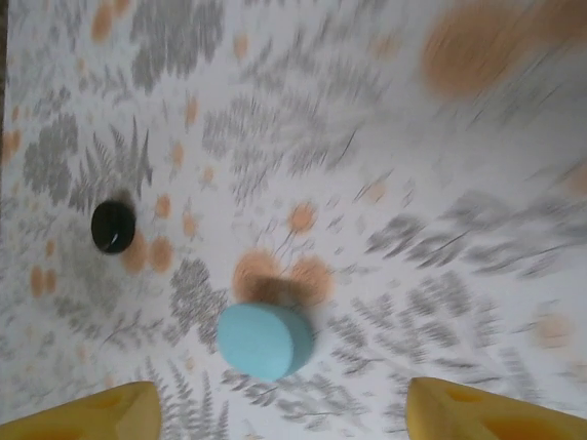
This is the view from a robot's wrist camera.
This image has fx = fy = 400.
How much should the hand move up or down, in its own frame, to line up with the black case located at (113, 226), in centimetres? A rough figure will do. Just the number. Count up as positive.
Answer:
-6
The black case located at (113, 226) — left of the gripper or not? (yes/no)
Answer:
Yes.
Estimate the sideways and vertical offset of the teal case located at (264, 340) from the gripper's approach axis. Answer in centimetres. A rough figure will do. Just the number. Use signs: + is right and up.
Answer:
[-1, -7]
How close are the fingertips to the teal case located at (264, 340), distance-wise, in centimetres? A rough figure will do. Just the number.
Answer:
13
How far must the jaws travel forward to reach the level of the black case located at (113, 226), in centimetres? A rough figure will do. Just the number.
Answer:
25
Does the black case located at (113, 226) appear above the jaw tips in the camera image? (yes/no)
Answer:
Yes.
